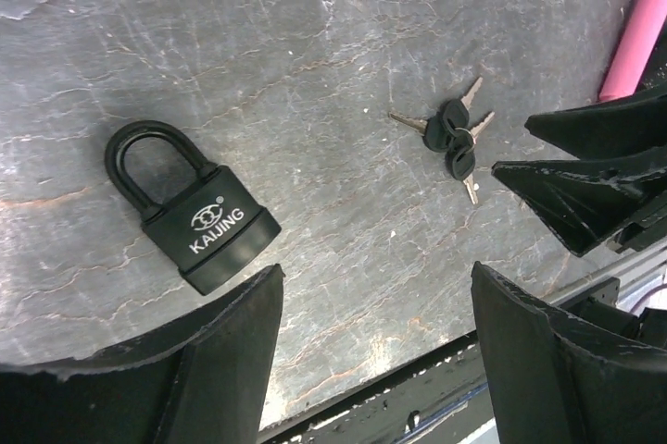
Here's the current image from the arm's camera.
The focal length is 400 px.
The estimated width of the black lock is 5 centimetres.
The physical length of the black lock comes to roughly 9 centimetres.
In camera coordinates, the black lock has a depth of 21 centimetres.
